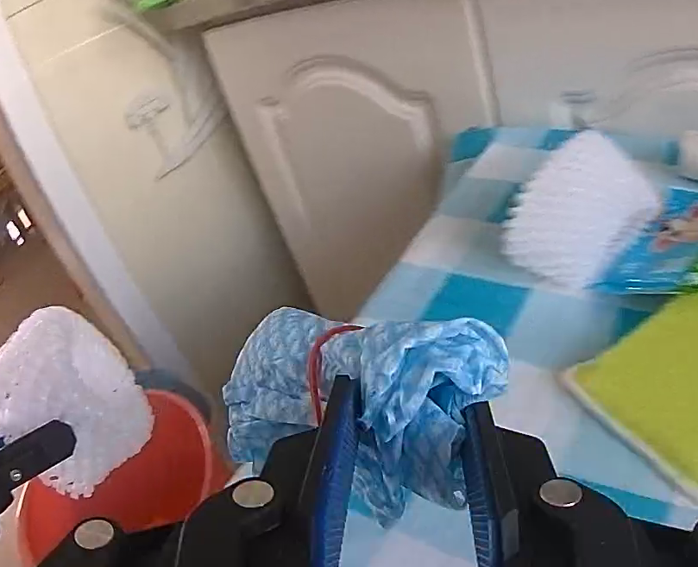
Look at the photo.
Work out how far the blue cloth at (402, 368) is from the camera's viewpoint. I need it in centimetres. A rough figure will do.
13 centimetres
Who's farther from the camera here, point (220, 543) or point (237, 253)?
point (237, 253)
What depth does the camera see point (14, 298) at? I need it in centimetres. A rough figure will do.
200 centimetres
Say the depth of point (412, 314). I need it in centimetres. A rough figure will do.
33 centimetres
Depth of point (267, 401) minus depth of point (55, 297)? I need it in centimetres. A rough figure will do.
-170 centimetres
